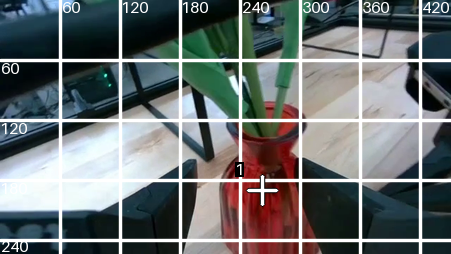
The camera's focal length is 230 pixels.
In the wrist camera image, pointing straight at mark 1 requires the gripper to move down.
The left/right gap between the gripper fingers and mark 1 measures 0.8 centimeters to the right.
